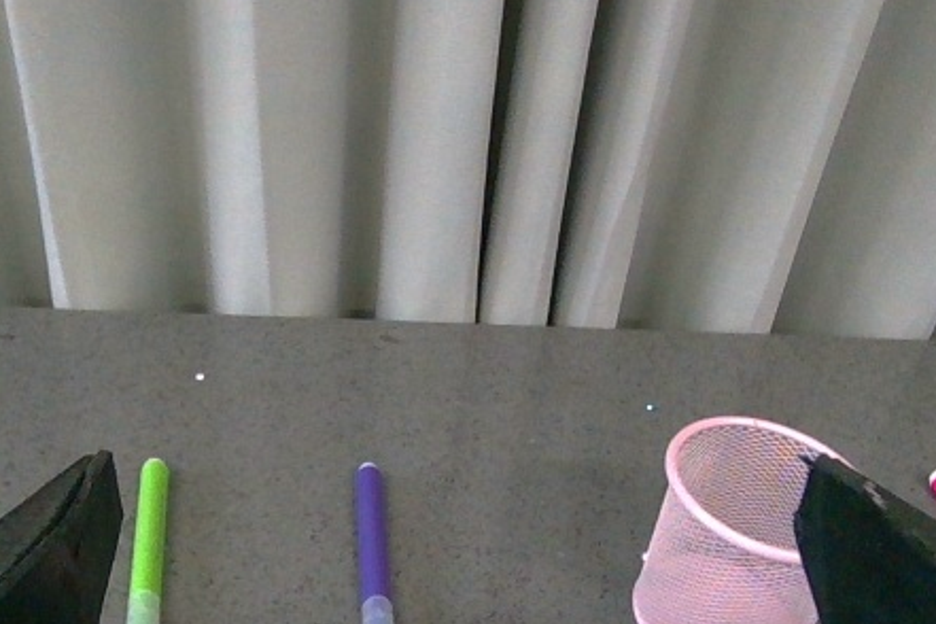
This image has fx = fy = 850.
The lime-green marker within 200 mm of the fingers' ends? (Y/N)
N.
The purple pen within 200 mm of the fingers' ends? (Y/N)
N.
